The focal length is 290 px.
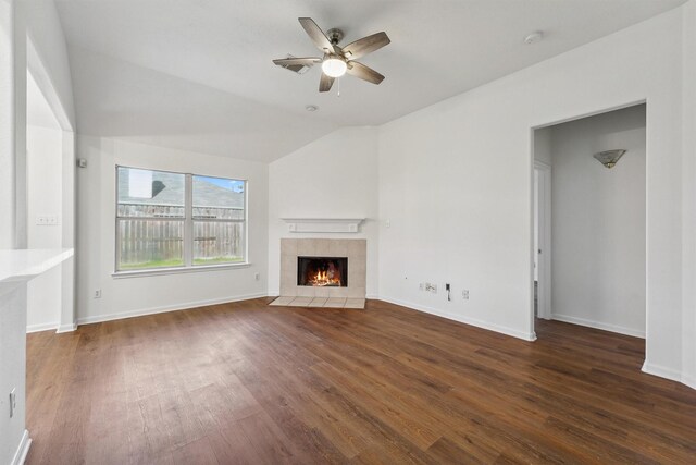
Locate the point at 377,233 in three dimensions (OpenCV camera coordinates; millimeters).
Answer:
(523, 19, 4996)

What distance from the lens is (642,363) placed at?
102 inches

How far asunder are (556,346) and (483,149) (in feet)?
7.67

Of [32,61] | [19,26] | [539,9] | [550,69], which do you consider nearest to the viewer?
[19,26]

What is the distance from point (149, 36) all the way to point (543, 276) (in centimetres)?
524

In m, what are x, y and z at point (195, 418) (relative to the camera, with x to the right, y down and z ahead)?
(-0.99, 1.20, 1.85)

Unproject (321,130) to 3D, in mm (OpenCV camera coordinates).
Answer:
(-452, -1736, 4852)

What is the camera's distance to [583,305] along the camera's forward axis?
12.0 ft

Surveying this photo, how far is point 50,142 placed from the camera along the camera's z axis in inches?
136

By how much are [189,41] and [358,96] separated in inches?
78.3

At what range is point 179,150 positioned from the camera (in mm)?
4309

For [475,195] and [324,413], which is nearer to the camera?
[324,413]

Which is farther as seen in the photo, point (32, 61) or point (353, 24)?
point (353, 24)

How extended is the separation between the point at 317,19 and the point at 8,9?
1.84m

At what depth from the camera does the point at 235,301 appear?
15.7ft

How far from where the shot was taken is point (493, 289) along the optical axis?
3.43m

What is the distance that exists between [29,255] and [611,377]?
3.83 m

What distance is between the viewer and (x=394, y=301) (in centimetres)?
468

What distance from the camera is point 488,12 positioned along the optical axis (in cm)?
232

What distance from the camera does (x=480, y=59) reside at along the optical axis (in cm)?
298

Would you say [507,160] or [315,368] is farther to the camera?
[507,160]

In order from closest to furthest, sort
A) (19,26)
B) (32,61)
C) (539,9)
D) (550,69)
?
1. (19,26)
2. (32,61)
3. (539,9)
4. (550,69)

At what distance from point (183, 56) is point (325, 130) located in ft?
7.85
